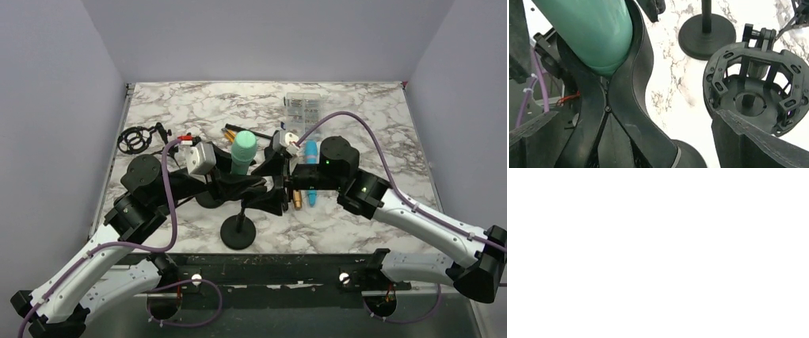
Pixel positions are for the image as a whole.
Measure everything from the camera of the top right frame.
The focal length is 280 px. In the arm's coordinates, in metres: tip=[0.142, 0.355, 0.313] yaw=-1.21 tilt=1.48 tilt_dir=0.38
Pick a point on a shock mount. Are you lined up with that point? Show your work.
Shock mount: pixel (757, 86)
Going straight down, the gripper lands at: (636, 118)
Error right in the picture ≈ 0.108 m
Error up in the picture ≈ 0.102 m
Picture right, in the arm's axes = (cos(yaw), sin(yaw)) = (cos(-1.21), sin(-1.21)) = (0.353, -0.936)
Picture up, in the arm's axes = (-sin(yaw), cos(yaw)) = (0.936, 0.353)
Move = error right · picture right + error up · picture up = 0.108 · (0.353, -0.936) + 0.102 · (0.936, 0.353) = (0.134, -0.065) m
Target = tip + move = (0.142, 0.355) + (0.134, -0.065) = (0.276, 0.290) m
Length of the move = √(0.134² + (-0.065)²) = 0.149 m
Lined up (within 0.02 m)? 0.149 ≥ 0.02, so no
